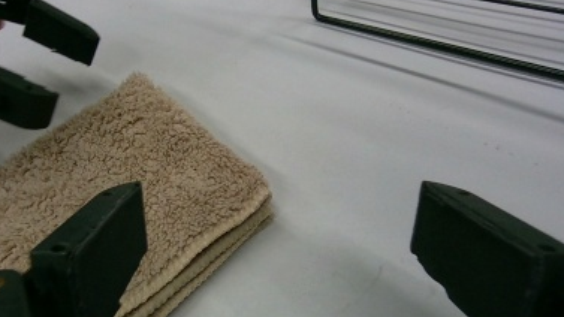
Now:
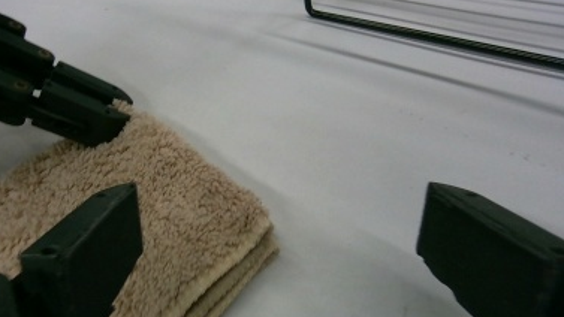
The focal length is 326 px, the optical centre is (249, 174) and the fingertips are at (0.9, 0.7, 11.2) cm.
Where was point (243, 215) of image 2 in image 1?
[247, 185]
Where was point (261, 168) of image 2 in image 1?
[263, 147]
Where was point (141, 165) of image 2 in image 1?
[155, 141]
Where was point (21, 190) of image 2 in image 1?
[45, 158]
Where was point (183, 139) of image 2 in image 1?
[195, 119]
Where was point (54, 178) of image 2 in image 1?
[73, 148]
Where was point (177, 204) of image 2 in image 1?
[188, 175]
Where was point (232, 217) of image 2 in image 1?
[238, 187]
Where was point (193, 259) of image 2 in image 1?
[200, 218]
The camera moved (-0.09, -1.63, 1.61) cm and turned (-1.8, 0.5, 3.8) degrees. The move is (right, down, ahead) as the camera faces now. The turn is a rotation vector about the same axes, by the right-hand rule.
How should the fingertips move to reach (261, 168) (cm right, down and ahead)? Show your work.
In image 1: (263, 147)
Lens distortion: small
Corrected for the turn = (263, 147) rotated by (1.8, -0.5, -3.8) degrees = (258, 136)
Parallax in y = 136 − 168 = -32 px
Pixels from centre = 136 − 174 = -38 px
Depth = (focal length × move down − pixels from centre × move ahead) / parallax = (326 × (-1.63) − (-38) × 1.61) / (-32) = (-531.38 − (-61.18)) / (-32) = -470.2 / (-32) = 14.7 cm
Right of the camera = (x − centre x) × depth / focal length = (261 − 249) × 14.7 / 326 = 0.5 cm
Down from the camera = (y − centre y) × depth / focal length = (168 − 174) × 14.7 / 326 = -0.3 cm
Offset = (right, down, depth) − fingertips = (0.5, -0.3, 14.7) − (0.9, 0.7, 11.2) = (-0.4, -1.0, 3.5) cm
Is that point where the fingertips would close? no
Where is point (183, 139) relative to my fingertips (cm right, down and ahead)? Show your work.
In image 1: (195, 119)
Lens distortion: small
Corrected for the turn = (195, 119) rotated by (1.8, -0.5, -3.8) degrees = (188, 112)
Parallax in y = 112 − 139 = -27 px
Pixels from centre = 112 − 174 = -62 px
Depth = (focal length × move down − pixels from centre × move ahead) / parallax = (326 × (-1.63) − (-62) × 1.61) / (-27) = (-531.38 − (-99.82)) / (-27) = -431.56 / (-27) = 16.0 cm
Right of the camera = (x − centre x) × depth / focal length = (183 − 249) × 16.0 / 326 = -3.2 cm
Down from the camera = (y − centre y) × depth / focal length = (139 − 174) × 16.0 / 326 = -1.7 cm
Offset = (right, down, depth) − fingertips = (-3.2, -1.7, 16.0) − (0.9, 0.7, 11.2) = (-4.1, -2.4, 4.8) cm
Is that point where the fingertips would close? no
